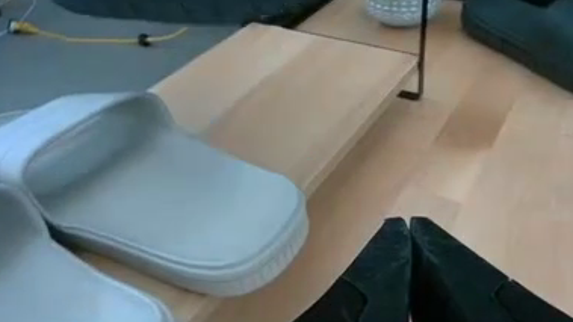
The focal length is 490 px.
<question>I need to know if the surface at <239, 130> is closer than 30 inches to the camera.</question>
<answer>yes</answer>
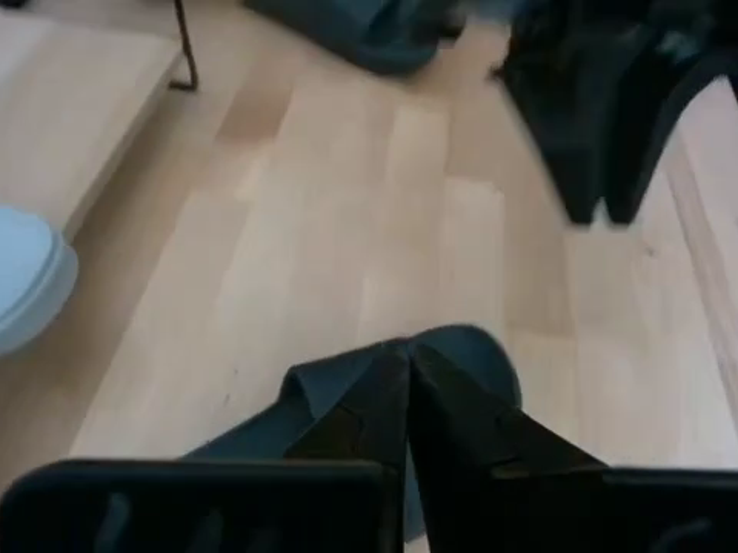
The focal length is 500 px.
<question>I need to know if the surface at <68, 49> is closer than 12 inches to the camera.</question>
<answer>no</answer>
